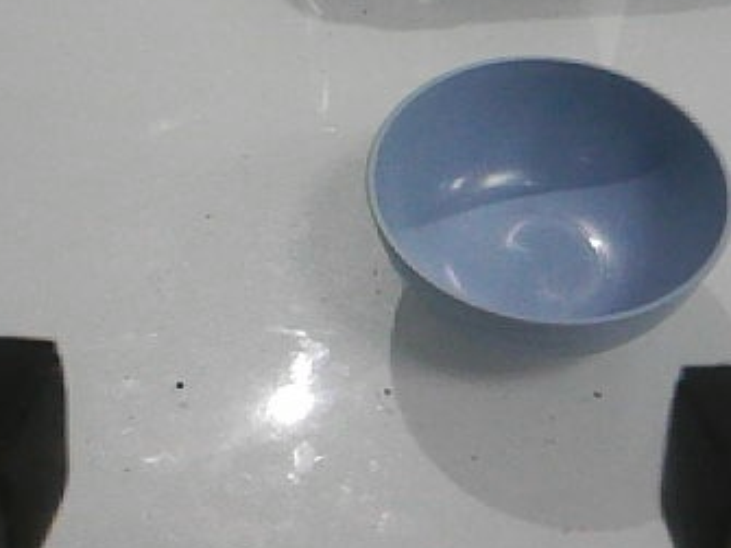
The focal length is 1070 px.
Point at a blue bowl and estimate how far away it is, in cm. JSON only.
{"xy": [550, 204], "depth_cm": 45.2}
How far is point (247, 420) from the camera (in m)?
0.393
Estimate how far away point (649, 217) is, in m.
0.431
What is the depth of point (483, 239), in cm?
44.2
